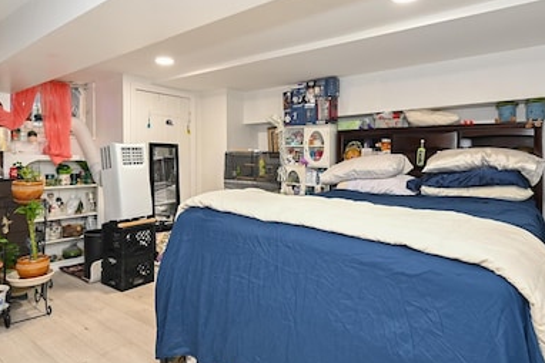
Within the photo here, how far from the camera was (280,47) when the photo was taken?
2.88 metres

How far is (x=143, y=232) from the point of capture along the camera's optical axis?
11.8ft

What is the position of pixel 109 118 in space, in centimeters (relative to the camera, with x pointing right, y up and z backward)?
(-192, 75, -403)

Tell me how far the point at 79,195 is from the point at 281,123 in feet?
8.48

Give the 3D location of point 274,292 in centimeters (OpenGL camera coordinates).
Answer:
(0, -47, -157)

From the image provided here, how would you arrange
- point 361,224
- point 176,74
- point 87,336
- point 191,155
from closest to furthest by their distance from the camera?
point 361,224
point 87,336
point 176,74
point 191,155

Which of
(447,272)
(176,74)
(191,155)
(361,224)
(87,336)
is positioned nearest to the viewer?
(447,272)

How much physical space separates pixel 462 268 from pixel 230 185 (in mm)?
3552

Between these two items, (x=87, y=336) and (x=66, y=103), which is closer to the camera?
(x=87, y=336)

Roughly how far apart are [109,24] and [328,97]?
7.98ft

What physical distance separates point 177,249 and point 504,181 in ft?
7.87

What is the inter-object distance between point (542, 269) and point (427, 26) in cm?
170

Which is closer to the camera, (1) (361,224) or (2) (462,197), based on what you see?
(1) (361,224)

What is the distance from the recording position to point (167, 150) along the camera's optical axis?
437cm

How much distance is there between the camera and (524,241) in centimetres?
129

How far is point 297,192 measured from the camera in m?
4.05

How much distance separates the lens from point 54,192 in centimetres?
400

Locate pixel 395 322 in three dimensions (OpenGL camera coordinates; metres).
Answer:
(0.40, -0.46, -1.23)

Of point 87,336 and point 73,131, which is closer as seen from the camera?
point 87,336

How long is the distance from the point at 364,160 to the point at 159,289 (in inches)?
83.0

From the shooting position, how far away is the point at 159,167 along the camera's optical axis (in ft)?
14.1

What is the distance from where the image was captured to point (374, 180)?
3.23m

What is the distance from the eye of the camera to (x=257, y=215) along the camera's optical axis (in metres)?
1.73
